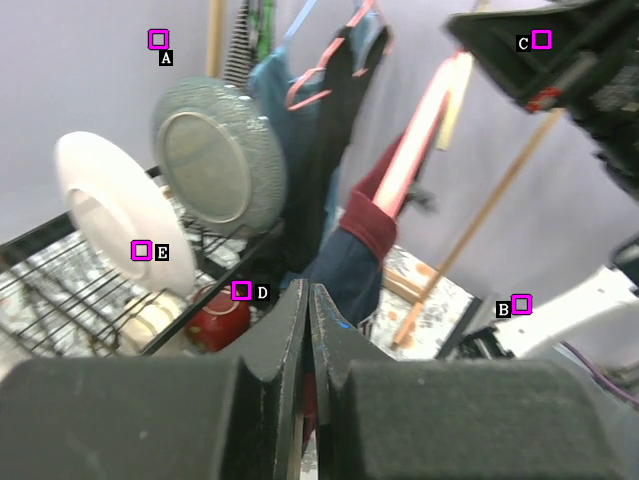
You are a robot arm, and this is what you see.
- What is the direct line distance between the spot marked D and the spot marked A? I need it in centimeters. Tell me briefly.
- Close to 51.0 centimetres.
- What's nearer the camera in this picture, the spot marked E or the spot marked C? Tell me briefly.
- That would be the spot marked C.
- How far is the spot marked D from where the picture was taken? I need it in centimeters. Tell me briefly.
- Roughly 68.9 centimetres.
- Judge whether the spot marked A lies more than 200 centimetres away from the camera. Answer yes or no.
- No
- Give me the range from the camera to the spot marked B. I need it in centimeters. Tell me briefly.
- The spot marked B sits about 86.8 centimetres away.
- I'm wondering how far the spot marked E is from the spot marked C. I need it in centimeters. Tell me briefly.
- Somewhere around 37.8 centimetres.
